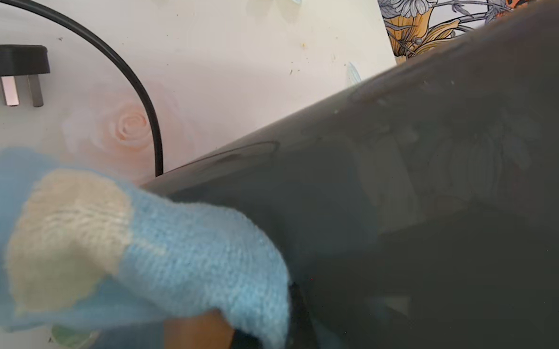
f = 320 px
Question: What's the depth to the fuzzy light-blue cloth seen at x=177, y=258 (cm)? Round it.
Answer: 8 cm.

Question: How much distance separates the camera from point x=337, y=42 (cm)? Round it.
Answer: 52 cm.

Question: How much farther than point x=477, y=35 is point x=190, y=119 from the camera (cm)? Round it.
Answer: 22 cm.

